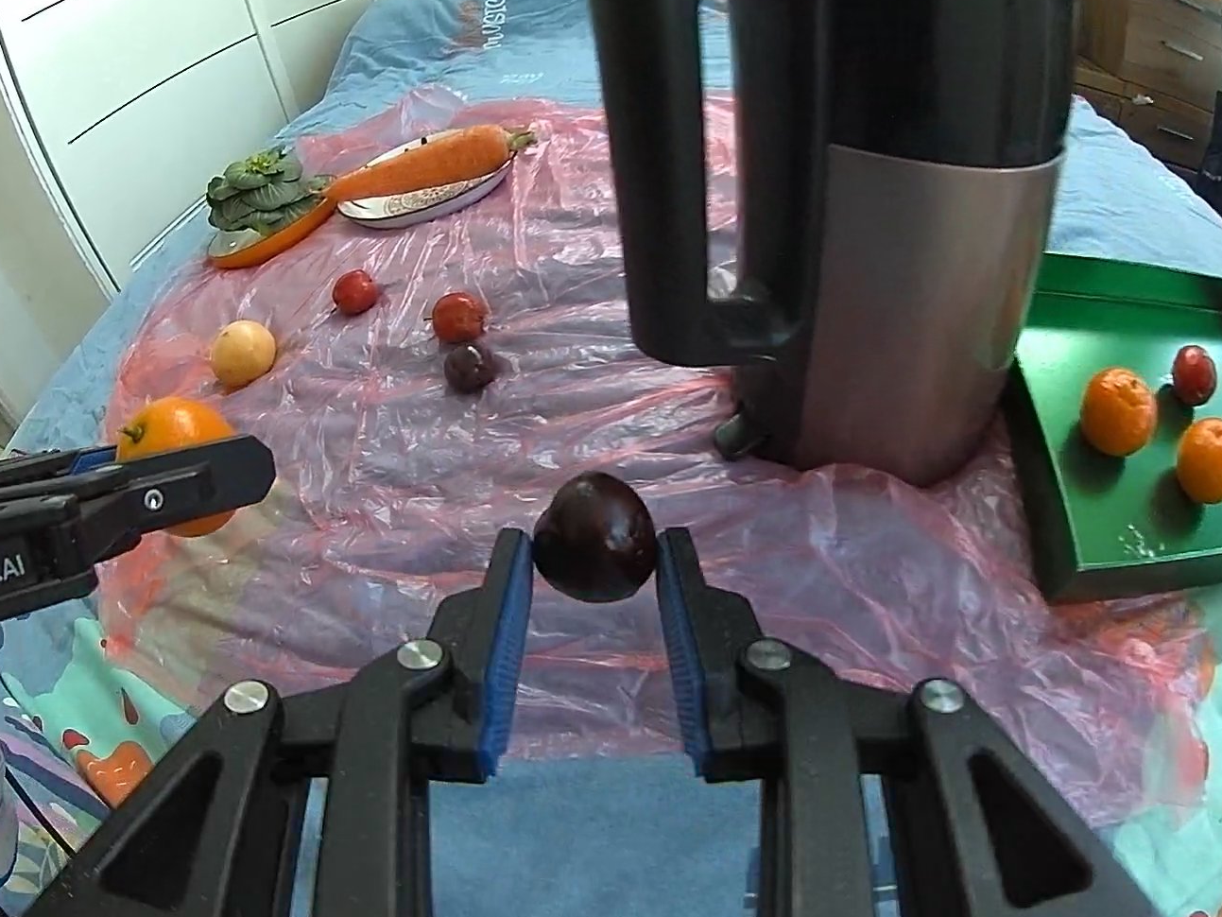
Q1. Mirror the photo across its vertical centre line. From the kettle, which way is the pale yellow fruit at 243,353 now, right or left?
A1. Right.

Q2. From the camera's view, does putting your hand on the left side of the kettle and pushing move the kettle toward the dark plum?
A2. No.

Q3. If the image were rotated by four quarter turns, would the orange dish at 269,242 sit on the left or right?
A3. Left.

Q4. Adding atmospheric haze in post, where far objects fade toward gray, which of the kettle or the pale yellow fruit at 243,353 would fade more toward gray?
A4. The pale yellow fruit.

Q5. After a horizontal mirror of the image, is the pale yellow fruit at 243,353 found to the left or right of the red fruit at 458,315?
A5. Right.

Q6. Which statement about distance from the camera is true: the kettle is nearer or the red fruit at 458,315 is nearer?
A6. The kettle is nearer.

